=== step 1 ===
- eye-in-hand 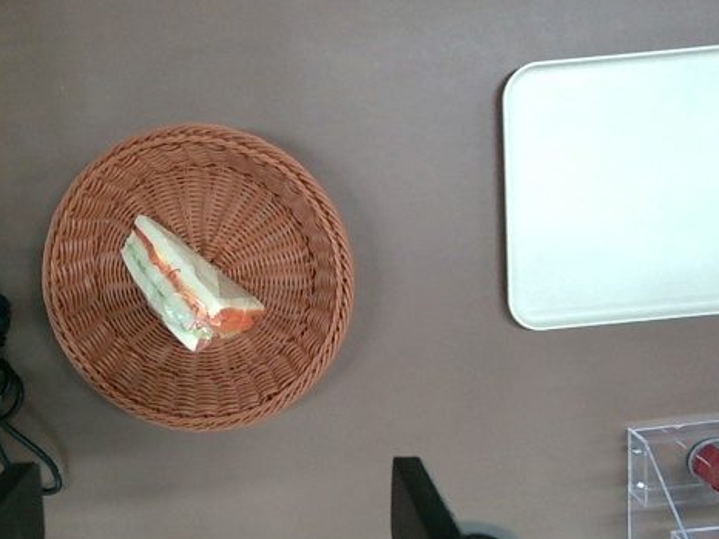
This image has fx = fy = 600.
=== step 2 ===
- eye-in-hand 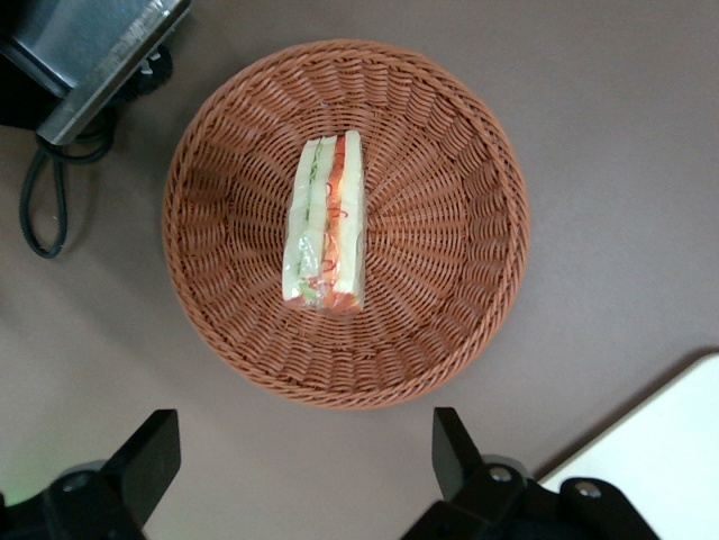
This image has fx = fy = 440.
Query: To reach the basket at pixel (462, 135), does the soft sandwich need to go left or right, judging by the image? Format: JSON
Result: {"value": "right"}
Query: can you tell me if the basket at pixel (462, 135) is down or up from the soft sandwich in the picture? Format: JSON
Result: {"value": "up"}
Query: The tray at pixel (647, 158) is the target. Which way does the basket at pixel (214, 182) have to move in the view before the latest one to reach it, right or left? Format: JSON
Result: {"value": "right"}
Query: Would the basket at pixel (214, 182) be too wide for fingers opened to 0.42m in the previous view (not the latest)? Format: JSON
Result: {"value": false}
